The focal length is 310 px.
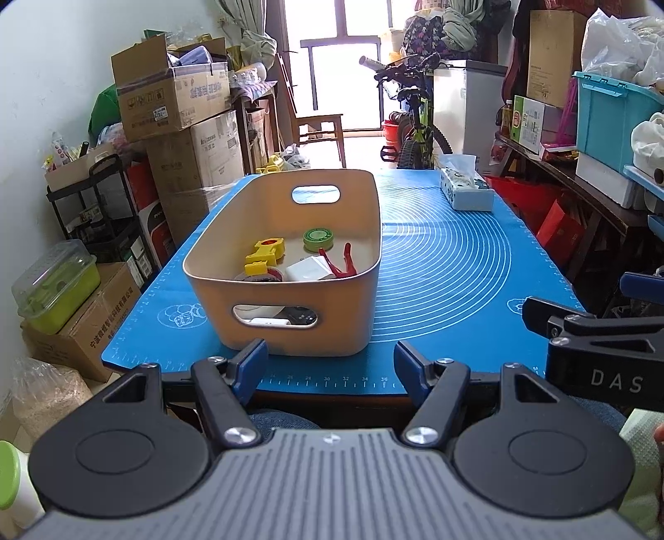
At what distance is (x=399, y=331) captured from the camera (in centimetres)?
35.0

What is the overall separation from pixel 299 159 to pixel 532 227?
1497 millimetres

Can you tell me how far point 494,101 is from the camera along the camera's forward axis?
1.294 metres

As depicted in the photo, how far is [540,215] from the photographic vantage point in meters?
1.045

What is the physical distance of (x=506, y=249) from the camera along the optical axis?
0.471 metres

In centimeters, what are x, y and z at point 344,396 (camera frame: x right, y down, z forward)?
(1.0, 12.4, 28.8)

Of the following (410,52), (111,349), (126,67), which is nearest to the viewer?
(111,349)

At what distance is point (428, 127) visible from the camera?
1.170 meters

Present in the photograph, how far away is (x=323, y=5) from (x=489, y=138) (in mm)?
2409

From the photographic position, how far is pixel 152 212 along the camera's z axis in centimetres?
114.4

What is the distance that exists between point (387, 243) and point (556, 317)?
400 mm

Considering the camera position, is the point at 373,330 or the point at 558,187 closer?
the point at 373,330

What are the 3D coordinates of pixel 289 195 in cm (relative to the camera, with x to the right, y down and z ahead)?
(-7.5, -12.7, 51.1)

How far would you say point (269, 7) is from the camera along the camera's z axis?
5.646 feet

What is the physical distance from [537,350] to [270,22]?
264.3 centimetres

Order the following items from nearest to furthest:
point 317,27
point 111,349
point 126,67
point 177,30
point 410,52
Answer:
1. point 111,349
2. point 126,67
3. point 177,30
4. point 410,52
5. point 317,27

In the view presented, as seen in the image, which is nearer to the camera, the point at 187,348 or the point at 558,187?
the point at 187,348

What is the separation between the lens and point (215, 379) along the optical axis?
0.083 m

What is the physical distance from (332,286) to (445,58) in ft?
7.163

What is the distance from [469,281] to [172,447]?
429 mm

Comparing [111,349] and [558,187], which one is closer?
[111,349]

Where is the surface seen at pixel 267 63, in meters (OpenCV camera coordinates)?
(-0.437, -1.352, 1.664)

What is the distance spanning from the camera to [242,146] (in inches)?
55.39
